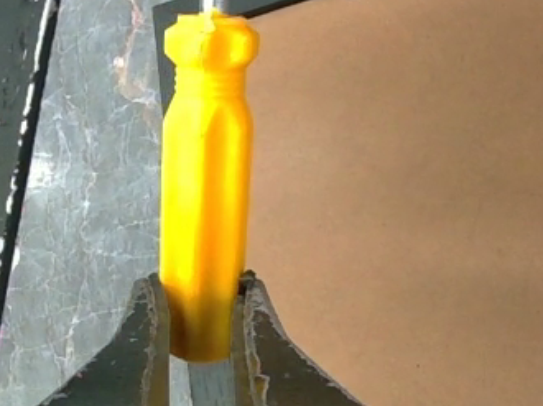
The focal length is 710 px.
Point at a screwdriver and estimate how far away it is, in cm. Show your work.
Location: (209, 40)
Endpoints: (161, 209), (247, 211)
Size in the image = sqrt((247 - 161)**2 + (211 - 209)**2) = 86 px
True size ~ 1.6 cm
Depth = focal length * true size / size in the image = 710 * 1.6 / 86 = 13.2 cm
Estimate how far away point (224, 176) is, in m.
0.129
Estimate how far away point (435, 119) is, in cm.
26.6
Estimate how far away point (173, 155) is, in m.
0.130
